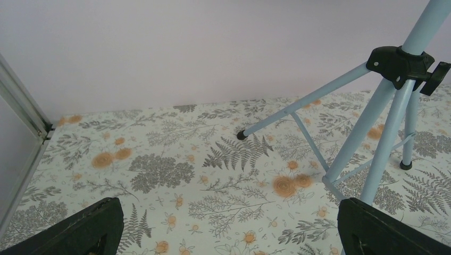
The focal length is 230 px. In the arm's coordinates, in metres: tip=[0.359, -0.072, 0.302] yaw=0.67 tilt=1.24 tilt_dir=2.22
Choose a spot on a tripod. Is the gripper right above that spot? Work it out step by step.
Tripod: pixel (401, 63)
Going straight down, the gripper lands: below the image
Gap right in the image ~ 0.178 m
Gap up in the image ~ 0.168 m
Image right, in the arm's axes = (cos(yaw), sin(yaw)) = (cos(0.67), sin(0.67)) = (0.784, 0.621)
Image up, in the arm's axes = (-sin(yaw), cos(yaw)) = (-0.621, 0.784)
Move = gap right * image right + gap up * image up = 0.178 * (0.784, 0.621) + 0.168 * (-0.621, 0.784) = (0.035, 0.242) m
Target = tip + move = (0.359, -0.072) + (0.035, 0.242) = (0.394, 0.170) m
Length of the move = sqrt(0.035**2 + 0.242**2) = 0.245 m
Lined up (within 0.02 m)? 0.245 >= 0.02, so no
